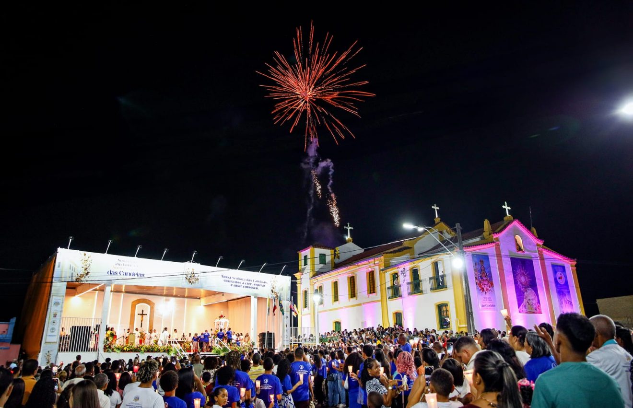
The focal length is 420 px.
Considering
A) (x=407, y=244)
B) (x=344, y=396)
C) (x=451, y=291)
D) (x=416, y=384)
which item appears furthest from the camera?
(x=407, y=244)

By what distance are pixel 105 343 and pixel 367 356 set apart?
1661 centimetres

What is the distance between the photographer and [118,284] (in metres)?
20.1

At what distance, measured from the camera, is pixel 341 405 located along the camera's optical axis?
38.6 feet

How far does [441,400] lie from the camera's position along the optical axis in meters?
3.81

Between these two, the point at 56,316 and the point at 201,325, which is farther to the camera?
the point at 201,325

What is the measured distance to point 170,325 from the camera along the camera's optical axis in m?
27.2

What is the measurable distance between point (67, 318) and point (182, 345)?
19.8ft

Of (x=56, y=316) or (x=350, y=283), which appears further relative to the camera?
(x=350, y=283)

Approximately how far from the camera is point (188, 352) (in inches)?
893

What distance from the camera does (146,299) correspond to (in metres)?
26.4

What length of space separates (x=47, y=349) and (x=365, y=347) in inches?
635

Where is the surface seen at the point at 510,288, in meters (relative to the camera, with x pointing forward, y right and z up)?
(29.19, 13.58, -5.94)

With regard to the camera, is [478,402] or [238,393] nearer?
[478,402]

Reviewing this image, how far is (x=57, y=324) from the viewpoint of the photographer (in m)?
17.9

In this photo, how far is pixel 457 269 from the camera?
27891 millimetres

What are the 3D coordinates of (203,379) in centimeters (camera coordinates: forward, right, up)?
(650, -177, -274)

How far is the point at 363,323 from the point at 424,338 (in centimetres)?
1664

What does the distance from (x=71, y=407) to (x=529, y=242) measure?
33782 mm

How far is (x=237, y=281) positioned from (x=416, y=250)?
1633 centimetres

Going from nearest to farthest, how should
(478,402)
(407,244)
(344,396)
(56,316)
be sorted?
(478,402) → (344,396) → (56,316) → (407,244)

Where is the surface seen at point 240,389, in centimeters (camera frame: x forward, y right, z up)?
(626, -113, -279)

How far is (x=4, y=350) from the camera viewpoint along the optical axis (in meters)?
20.2
